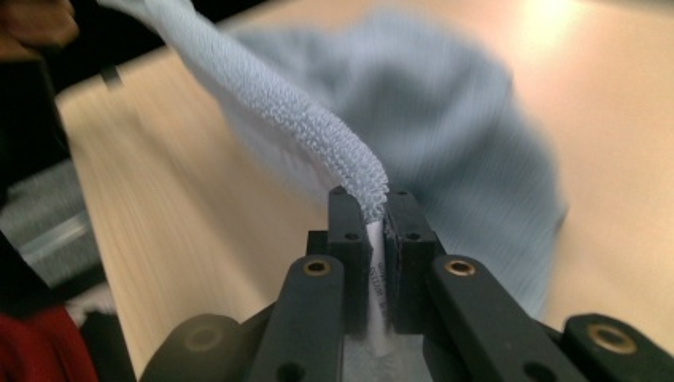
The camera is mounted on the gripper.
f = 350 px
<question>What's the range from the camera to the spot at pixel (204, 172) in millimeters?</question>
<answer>299 millimetres</answer>
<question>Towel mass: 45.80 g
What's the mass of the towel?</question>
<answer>The towel's mass is 45.80 g.</answer>
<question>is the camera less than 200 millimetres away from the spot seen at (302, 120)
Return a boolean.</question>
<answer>True</answer>
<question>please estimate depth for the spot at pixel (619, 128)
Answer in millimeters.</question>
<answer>255 millimetres</answer>
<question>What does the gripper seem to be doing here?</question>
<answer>It seems to be holding a light blue towel by its edge, maybe to lift, spread or fold it.</answer>
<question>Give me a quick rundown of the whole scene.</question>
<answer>A black two-jaw gripper is pinching the edge of a light blue towel over a light wood-look table. The rest of the towel is bunched up behind it and blurry. There's a dark area off the table on the left, with something red in the bottom left corner.</answer>
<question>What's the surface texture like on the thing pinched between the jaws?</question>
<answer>Looped terry texture</answer>
